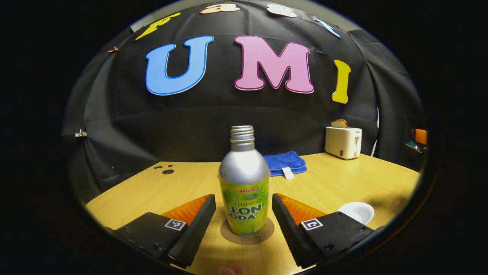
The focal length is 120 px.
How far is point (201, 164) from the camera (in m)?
0.477
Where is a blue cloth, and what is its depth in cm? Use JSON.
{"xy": [287, 159], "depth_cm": 42.4}
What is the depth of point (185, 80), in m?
0.374
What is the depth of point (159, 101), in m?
0.394
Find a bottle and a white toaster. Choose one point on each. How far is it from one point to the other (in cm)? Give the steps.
Bottle: at (244, 177), depth ≈ 11.6 cm
White toaster: at (343, 138), depth ≈ 39.5 cm
Gap across the image ≈ 42.7 cm
Depth gap = 39.5 - 11.6 = 27.9 cm
Straight-line distance = √(gap across the image² + depth gap²) = √(42.7² + 27.9²) = 51.0 cm
